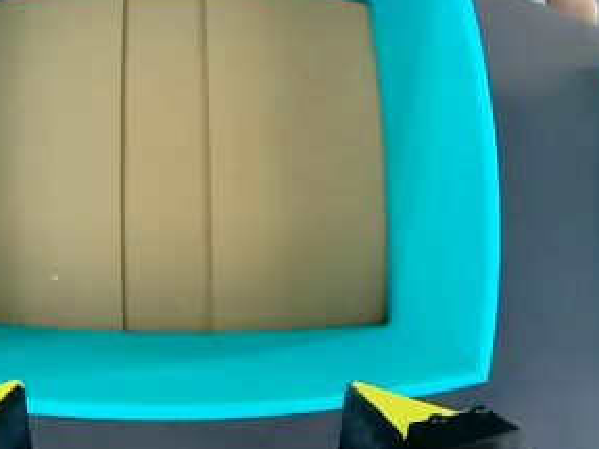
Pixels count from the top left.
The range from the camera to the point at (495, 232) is 9.3 inches.
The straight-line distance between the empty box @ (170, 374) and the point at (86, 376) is 1.9 inches.
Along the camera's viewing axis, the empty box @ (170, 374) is 9.1 inches out.
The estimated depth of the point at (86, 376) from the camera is 8.5 inches.
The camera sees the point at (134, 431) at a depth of 12.5 inches.
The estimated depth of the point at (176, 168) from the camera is 12.5 inches.
